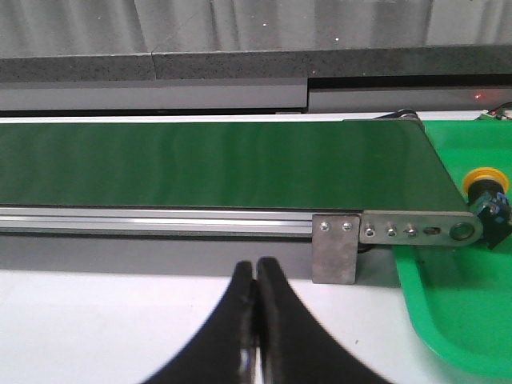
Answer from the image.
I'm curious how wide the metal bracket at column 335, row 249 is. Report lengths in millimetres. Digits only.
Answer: 34
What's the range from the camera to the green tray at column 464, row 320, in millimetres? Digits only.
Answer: 282
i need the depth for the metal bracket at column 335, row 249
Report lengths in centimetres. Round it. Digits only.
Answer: 30
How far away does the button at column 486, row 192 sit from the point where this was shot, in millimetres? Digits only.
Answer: 337
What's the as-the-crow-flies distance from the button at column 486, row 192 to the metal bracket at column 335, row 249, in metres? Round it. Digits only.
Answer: 0.15
